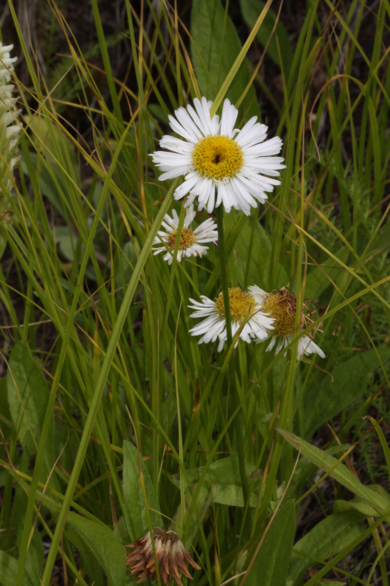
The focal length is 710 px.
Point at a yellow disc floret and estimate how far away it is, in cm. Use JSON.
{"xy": [217, 157], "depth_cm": 20.4}
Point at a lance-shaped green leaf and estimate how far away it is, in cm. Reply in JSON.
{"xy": [137, 495], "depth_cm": 22.3}
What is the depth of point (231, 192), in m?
0.201
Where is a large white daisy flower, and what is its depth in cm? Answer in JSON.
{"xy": [219, 157], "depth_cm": 20.4}
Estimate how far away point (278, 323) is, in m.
0.231
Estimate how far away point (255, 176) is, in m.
0.210
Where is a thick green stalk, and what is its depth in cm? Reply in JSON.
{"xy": [229, 343], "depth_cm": 20.7}
